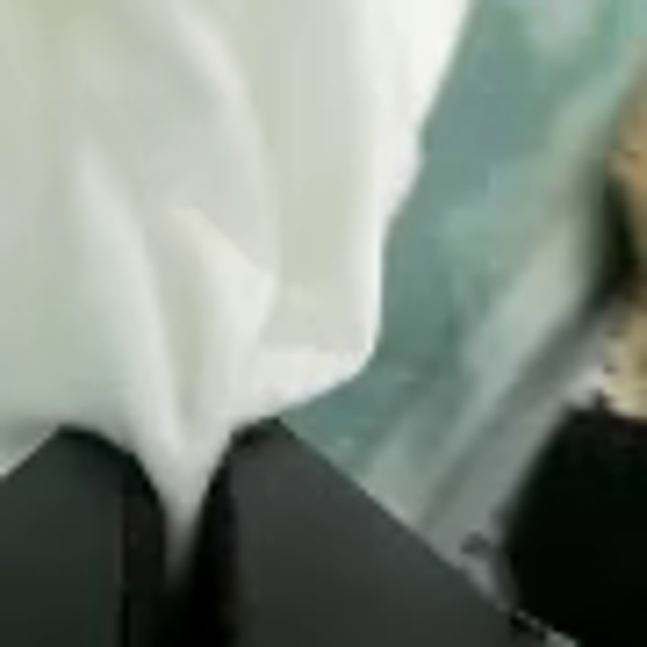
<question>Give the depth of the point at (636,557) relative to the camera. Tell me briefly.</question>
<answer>The depth of the point at (636,557) is 65.2 centimeters.</answer>
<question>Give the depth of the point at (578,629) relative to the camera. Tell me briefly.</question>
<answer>The depth of the point at (578,629) is 66.0 centimeters.</answer>
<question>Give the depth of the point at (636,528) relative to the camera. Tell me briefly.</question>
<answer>The depth of the point at (636,528) is 65.8 centimeters.</answer>
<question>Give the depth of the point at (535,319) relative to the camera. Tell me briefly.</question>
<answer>The depth of the point at (535,319) is 72.7 centimeters.</answer>
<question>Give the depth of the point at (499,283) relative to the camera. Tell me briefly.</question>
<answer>The depth of the point at (499,283) is 68.5 centimeters.</answer>
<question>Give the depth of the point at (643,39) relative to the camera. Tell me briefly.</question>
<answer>The depth of the point at (643,39) is 79.8 centimeters.</answer>
